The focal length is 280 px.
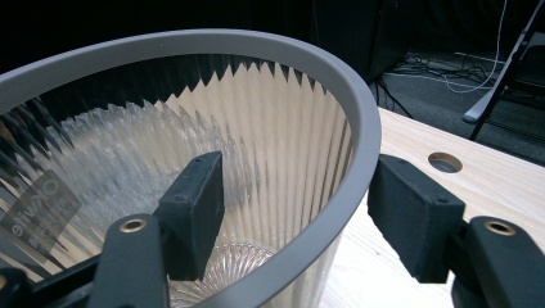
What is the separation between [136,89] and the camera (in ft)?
0.686

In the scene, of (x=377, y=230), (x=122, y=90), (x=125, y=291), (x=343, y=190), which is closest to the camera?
(x=125, y=291)

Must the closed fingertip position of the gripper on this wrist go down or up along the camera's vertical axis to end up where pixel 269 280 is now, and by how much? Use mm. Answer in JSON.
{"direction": "down", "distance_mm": 18}

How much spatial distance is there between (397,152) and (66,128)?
45.7 cm

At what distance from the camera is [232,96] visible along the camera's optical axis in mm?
218

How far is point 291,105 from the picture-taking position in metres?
0.194

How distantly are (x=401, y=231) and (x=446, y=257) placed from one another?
13mm

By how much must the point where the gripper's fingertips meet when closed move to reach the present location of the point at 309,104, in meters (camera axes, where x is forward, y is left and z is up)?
(0.068, -0.015, 0.038)

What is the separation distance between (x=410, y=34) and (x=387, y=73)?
1.066 ft

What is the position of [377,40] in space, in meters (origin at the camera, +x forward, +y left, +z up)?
(1.661, -0.629, 0.678)

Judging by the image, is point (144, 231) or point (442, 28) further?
point (442, 28)

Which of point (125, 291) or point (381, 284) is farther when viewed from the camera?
point (381, 284)

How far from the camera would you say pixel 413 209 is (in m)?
0.075

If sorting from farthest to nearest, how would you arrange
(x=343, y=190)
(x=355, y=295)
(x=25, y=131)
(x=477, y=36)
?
(x=477, y=36) > (x=355, y=295) > (x=25, y=131) > (x=343, y=190)

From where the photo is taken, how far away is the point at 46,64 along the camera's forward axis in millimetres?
173

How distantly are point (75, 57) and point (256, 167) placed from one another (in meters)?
0.148

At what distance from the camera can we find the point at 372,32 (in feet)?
5.334

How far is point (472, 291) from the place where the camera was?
0.063 metres

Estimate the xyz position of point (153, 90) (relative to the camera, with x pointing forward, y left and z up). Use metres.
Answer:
(0.214, 0.091, 0.049)

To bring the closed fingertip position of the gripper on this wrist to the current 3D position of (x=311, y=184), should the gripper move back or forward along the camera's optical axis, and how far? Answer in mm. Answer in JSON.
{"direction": "forward", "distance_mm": 82}

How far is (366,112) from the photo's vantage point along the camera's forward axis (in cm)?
10.2

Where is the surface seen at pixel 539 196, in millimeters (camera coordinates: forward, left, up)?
(392, -377, -61)

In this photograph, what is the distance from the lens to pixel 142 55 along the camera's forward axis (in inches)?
8.04

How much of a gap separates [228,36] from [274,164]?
0.335 ft

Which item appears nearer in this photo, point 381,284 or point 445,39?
point 381,284

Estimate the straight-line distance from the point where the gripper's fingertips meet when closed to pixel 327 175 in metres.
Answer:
0.065
